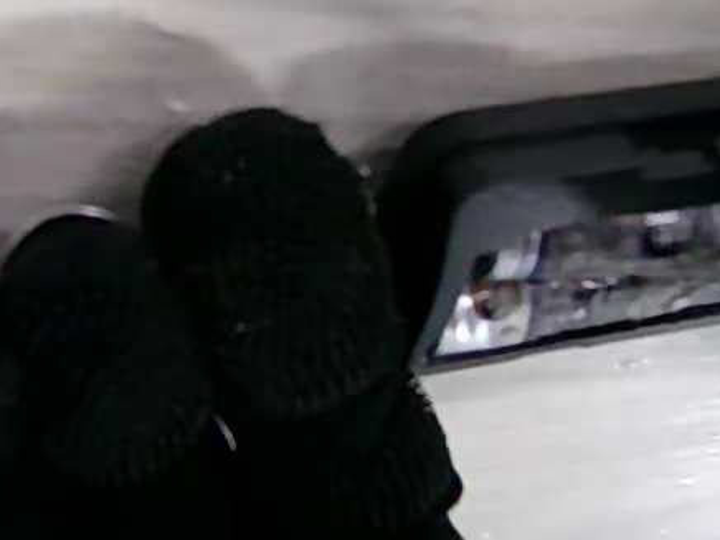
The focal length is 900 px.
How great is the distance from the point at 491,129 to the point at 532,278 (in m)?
0.016

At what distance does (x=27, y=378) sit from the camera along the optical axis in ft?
0.259

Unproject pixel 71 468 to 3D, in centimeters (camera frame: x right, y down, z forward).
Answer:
(-2.7, 1.8, 8.1)

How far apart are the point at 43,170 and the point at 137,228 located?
12 millimetres

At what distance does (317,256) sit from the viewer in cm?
8.1

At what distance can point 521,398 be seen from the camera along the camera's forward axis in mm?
145

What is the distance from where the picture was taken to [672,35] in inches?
3.43

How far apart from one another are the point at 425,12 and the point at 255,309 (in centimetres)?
2.9

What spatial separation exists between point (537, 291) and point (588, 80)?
0.84 inches

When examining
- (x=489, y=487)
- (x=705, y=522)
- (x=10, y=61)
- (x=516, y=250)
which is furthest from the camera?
(x=705, y=522)

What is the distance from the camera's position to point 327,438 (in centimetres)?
8.8

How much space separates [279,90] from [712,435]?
140mm

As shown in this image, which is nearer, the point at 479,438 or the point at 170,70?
the point at 170,70

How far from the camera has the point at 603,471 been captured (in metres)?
0.185

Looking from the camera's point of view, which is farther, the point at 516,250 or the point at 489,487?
the point at 489,487

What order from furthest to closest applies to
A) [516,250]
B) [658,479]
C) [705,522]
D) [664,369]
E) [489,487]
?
[705,522], [658,479], [489,487], [664,369], [516,250]

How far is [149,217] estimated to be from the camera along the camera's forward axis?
84mm

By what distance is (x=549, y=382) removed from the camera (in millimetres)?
143

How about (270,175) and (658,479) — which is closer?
(270,175)

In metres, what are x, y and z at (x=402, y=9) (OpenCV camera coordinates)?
(0.003, -0.021, 0.074)

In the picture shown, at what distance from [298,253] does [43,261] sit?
2.3cm

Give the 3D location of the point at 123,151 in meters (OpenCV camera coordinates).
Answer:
(-0.021, -0.011, 0.079)

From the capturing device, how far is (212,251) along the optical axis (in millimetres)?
80
